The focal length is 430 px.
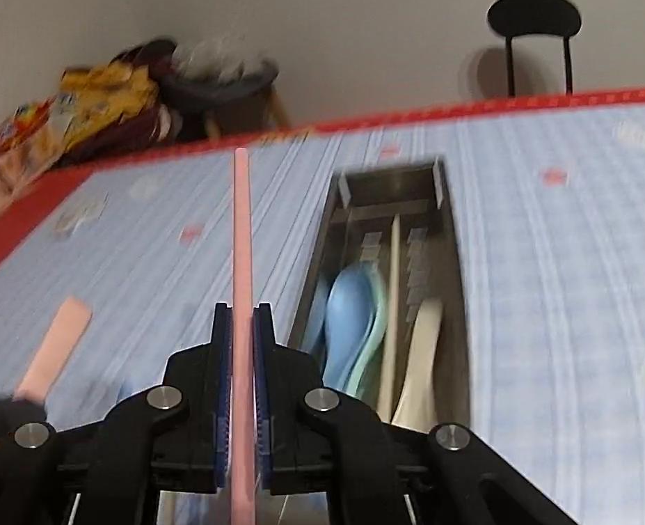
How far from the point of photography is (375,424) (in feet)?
0.262

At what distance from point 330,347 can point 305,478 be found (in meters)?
0.187

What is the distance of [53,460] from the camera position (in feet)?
0.199

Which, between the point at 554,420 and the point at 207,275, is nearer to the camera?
the point at 554,420

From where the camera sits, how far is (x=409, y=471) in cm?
7.4

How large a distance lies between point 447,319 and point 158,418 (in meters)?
0.212

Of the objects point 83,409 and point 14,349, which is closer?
point 83,409

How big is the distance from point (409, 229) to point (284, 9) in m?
1.035

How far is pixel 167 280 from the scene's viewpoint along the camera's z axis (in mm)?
374

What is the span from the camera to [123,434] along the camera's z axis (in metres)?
0.068

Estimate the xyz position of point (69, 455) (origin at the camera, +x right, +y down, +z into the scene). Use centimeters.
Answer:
(-4.6, 3.9, 6.6)

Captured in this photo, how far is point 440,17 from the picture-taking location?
3.366ft

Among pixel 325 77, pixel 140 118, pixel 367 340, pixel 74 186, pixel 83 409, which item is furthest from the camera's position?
pixel 325 77

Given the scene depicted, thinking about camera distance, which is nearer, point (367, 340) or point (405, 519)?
point (405, 519)

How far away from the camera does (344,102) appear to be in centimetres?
125.3

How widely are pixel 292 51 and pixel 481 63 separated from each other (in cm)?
56.9

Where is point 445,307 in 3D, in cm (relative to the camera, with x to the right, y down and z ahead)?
(7.9, 3.0, 26.7)

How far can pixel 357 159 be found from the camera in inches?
17.98

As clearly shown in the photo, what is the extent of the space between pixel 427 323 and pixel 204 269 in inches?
8.32

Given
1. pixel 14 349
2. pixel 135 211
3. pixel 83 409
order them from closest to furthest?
pixel 83 409
pixel 14 349
pixel 135 211

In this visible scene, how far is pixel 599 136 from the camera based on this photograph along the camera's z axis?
1.211 ft

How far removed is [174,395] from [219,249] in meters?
0.321

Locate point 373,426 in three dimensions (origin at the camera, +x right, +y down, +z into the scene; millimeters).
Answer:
(11, 32, 79)
